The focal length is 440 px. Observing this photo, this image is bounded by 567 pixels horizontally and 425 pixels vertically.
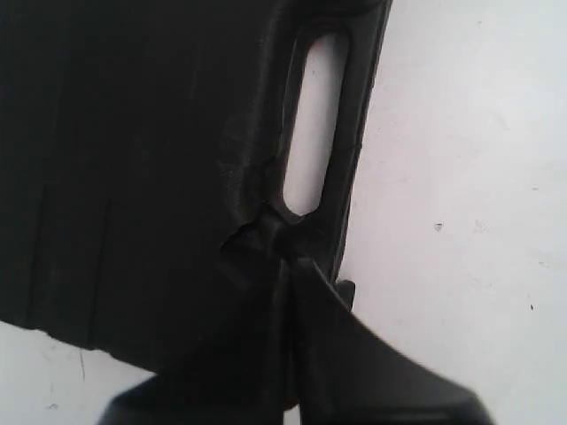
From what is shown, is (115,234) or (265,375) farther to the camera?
(115,234)

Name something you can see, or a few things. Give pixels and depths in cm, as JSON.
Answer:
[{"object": "case", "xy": [134, 159], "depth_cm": 21.2}]

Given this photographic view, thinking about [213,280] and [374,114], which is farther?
[374,114]

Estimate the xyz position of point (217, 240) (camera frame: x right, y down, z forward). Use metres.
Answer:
(-0.030, 0.022, 0.204)

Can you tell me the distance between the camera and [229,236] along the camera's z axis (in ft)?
0.66

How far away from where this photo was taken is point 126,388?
28.8 centimetres

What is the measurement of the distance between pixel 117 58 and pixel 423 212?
17.5cm

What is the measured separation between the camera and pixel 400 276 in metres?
0.24

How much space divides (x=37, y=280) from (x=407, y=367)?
0.22 meters

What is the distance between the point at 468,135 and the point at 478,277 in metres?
0.07

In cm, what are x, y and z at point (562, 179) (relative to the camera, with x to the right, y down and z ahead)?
(14.0, -0.7, 22.1)

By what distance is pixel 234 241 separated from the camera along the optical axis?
0.21m

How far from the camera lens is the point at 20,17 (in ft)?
0.74

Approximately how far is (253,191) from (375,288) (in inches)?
3.77

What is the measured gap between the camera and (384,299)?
24.6cm

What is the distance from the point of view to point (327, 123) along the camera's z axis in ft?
0.81

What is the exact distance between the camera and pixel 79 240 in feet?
0.73

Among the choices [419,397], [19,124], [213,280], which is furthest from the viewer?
[19,124]
